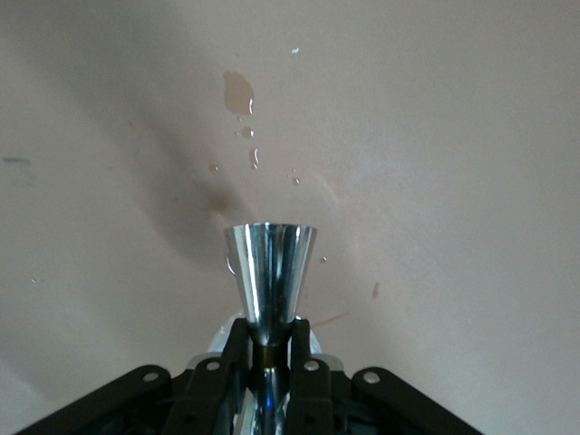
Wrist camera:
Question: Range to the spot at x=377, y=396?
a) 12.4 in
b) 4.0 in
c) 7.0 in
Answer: b

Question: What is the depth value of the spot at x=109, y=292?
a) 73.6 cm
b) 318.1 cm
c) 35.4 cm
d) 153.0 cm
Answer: c

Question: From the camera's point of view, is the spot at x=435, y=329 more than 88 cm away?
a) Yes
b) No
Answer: b

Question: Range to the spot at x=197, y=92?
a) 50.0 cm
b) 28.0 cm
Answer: b

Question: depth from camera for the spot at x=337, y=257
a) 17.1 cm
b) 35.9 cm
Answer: b

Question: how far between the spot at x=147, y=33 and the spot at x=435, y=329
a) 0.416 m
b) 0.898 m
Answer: a

